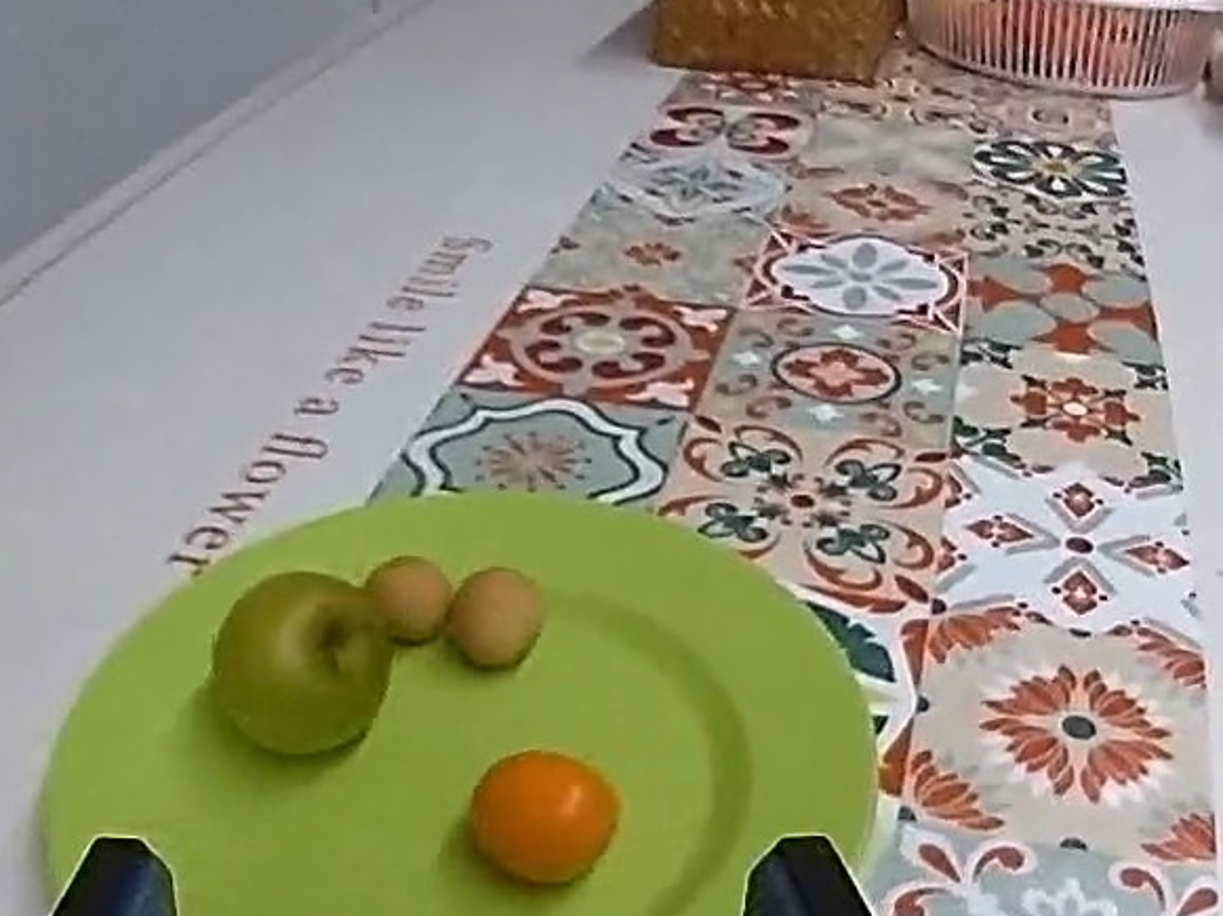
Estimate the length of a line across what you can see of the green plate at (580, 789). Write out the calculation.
Physical size ≈ 21.6 cm
Opposite edges: (44, 859), (873, 751)
Size in the image = √((873 - 44)² + (859 - 751)²) = 836 px
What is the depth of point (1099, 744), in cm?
33.8
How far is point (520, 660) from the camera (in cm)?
38.3
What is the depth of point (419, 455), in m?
0.490
